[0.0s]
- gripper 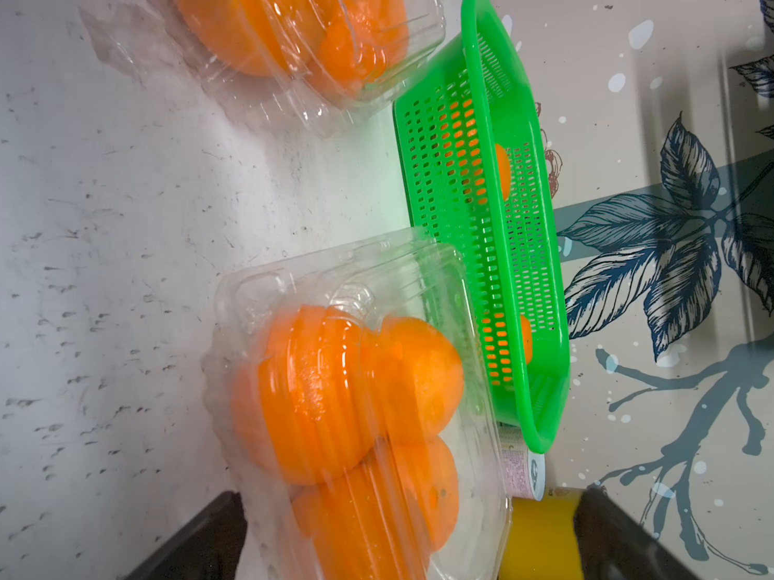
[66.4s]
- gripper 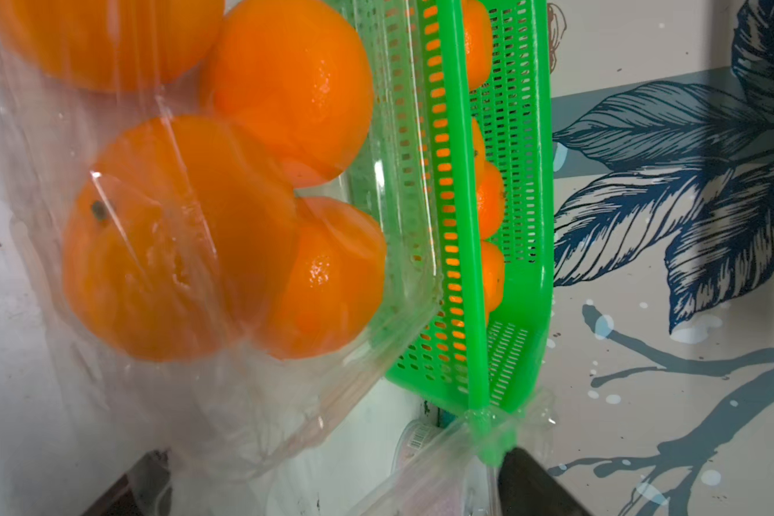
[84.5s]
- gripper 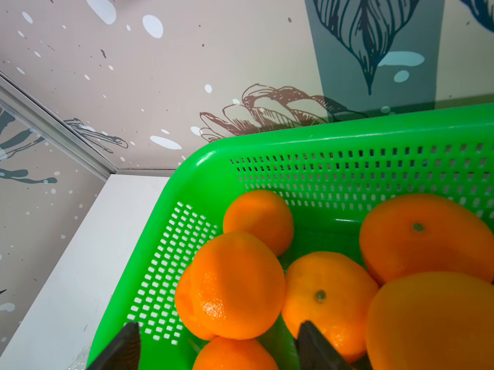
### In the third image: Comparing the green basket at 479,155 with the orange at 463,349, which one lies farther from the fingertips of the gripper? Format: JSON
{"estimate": "green basket"}

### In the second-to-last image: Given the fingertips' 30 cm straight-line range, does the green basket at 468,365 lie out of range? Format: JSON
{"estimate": false}

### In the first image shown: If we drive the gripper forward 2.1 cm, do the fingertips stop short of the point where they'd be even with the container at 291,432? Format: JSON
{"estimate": true}

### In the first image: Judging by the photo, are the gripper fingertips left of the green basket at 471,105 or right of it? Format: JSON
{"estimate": "left"}

